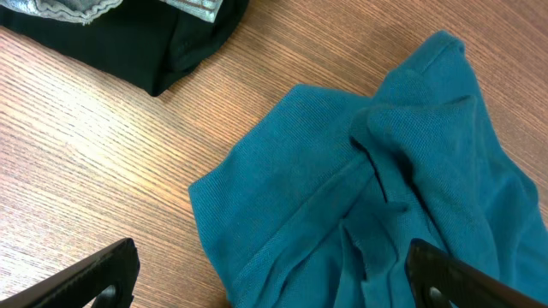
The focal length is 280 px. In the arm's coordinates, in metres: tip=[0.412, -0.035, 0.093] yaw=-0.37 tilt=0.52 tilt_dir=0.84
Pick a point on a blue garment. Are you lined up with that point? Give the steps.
Blue garment: at (358, 174)
Spot straight below the gripper: (244, 208)
Offset right in the picture ≈ 0.084 m
Offset up in the picture ≈ 0.023 m
Picture right, in the arm's axes = (cos(yaw), sin(yaw)) = (cos(-0.37), sin(-0.37)) = (0.932, -0.362)
Picture up, in the arm's axes = (-sin(yaw), cos(yaw)) = (0.362, 0.932)
Move = offset right × picture right + offset up × picture up = 0.084 × (0.932, -0.362) + 0.023 × (0.362, 0.932) = (0.087, -0.009) m
Goal = tip + move = (0.412, -0.035) + (0.087, -0.009) = (0.499, -0.044) m
Distance to move = √(0.087² + (-0.009)²) = 0.087 m
Lined up (within 0.02 m)? 0.087 ≥ 0.02, so no
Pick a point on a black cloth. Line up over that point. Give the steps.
Black cloth: at (147, 42)
Spot straight below the gripper: (244, 208)
Offset right in the picture ≈ -0.059 m
Offset up in the picture ≈ 0.098 m
Picture right, in the arm's axes = (cos(yaw), sin(yaw)) = (cos(-0.37), sin(-0.37)) = (0.932, -0.362)
Picture up, in the arm's axes = (-sin(yaw), cos(yaw)) = (0.362, 0.932)
Move = offset right × picture right + offset up × picture up = -0.059 × (0.932, -0.362) + 0.098 × (0.362, 0.932) = (-0.020, 0.113) m
Goal = tip + move = (0.412, -0.035) + (-0.020, 0.113) = (0.392, 0.078) m
Distance to move = √((-0.020)² + 0.113²) = 0.115 m
Lined up to begin with (within 0.02 m)? 0.115 ≥ 0.02, so no
